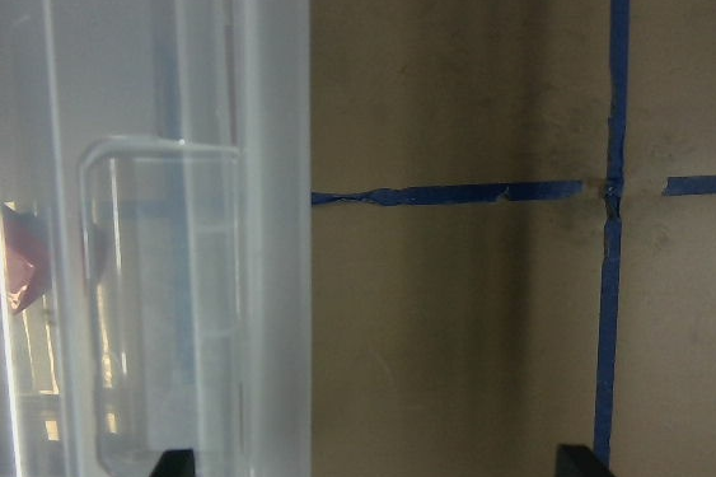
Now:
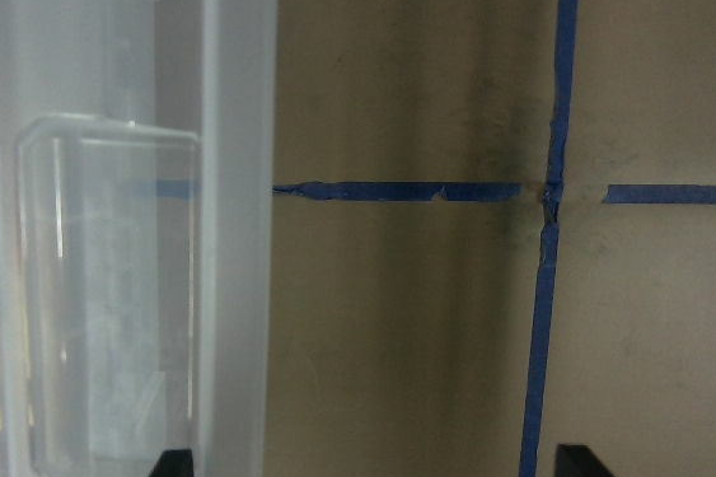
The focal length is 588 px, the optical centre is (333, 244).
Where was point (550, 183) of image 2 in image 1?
[610, 179]
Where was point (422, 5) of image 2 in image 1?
[480, 15]
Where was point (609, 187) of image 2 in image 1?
[669, 180]
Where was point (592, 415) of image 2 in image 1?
[662, 404]
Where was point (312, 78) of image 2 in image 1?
[377, 90]
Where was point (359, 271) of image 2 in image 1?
[428, 273]
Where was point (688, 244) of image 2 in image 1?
out of view
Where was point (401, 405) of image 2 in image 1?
[474, 401]
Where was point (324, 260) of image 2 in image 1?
[395, 263]
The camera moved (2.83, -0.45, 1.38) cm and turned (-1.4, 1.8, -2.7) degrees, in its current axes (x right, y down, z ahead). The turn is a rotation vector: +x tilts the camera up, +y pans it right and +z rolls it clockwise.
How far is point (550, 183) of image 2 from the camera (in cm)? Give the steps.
Match in image 1: (610, 179)
Lens distortion: small
Without the rotation = (610, 179) rotated by (1.4, -1.8, 2.7) degrees = (592, 178)
Disparity in x = 592 − 550 = 42 px
Pixels from centre = 592 − 333 = 259 px
Depth = (focal length × move right − pixels from centre × move ahead) ÷ disparity = (588 × 2.83 − 259 × 1.38) ÷ 42 = (1664.04 − 357.42) ÷ 42 = 1306.62 ÷ 42 = 31.1 cm
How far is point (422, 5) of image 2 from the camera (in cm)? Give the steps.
Match in image 1: (480, 15)
Lens distortion: small
Without the rotation = (480, 15) rotated by (1.4, -1.8, 2.7) degrees = (473, 7)
Disparity in x = 473 − 422 = 51 px
Pixels from centre = 473 − 333 = 140 px
Depth = (focal length × move right − pixels from centre × move ahead) ÷ disparity = (588 × 2.83 − 140 × 1.38) ÷ 51 = (1664.04 − 193.2) ÷ 51 = 1470.84 ÷ 51 = 28.8 cm
